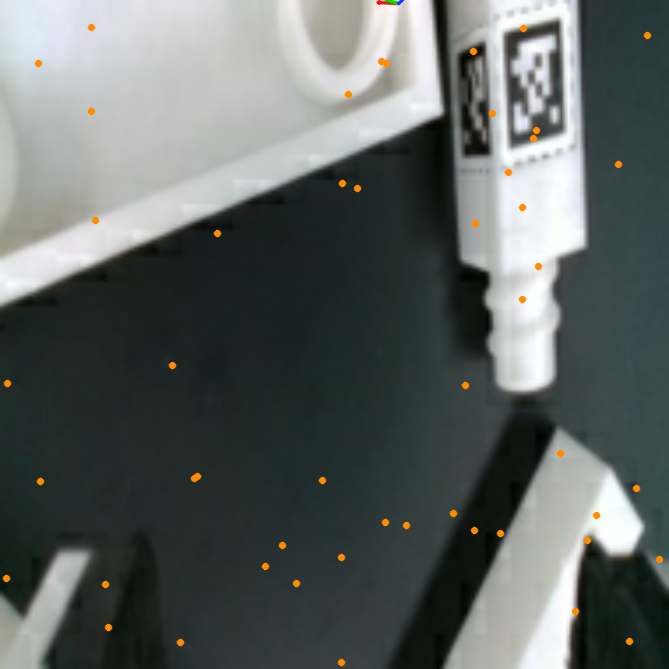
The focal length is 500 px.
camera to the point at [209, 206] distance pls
13.8 cm
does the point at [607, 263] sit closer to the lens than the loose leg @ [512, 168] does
no
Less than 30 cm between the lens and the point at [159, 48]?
yes
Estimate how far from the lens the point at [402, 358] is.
18.5 cm
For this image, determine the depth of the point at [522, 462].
19.9 cm
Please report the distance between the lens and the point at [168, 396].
16.9 cm
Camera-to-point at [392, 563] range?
19.2 cm
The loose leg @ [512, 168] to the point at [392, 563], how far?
9.3 cm
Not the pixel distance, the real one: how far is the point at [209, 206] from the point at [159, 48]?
4.1 cm
